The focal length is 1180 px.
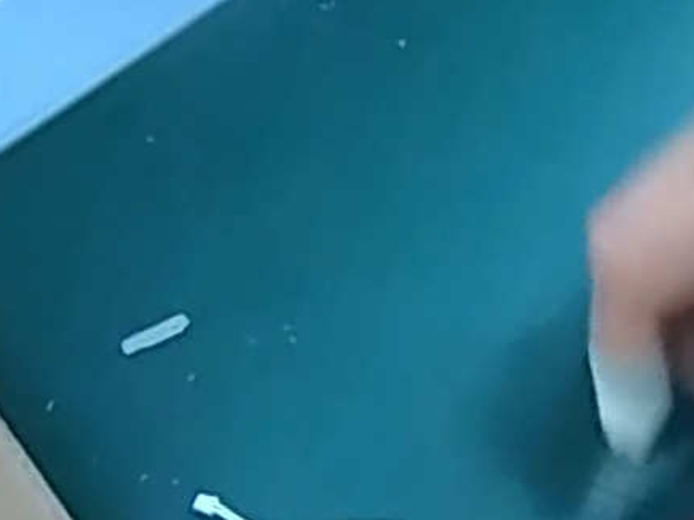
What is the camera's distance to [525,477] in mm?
270

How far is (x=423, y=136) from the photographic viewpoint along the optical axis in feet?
1.040

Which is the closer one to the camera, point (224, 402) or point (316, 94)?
point (224, 402)

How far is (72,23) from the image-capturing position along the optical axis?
32.7cm

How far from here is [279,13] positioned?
325 millimetres

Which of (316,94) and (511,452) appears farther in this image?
(316,94)

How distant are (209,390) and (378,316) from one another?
45 mm

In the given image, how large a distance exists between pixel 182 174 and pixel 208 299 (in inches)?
1.38

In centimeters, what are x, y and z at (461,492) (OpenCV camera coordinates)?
(2.6, 5.3, 26.9)

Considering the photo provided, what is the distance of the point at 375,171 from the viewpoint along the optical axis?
12.34 inches

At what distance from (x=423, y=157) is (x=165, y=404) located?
9.4cm

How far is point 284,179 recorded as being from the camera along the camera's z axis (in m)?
0.311

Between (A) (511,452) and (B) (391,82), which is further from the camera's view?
(B) (391,82)

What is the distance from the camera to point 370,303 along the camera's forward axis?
0.972ft

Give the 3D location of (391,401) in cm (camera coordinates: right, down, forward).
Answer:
(1.1, 3.4, 28.3)

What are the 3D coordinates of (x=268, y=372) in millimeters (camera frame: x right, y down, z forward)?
(-19, 27, 289)

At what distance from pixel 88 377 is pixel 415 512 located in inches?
3.43

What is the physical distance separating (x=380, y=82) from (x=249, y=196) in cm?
4.8

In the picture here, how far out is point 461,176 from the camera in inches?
12.34

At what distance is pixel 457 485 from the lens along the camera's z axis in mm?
270

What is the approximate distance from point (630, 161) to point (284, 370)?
0.107 m
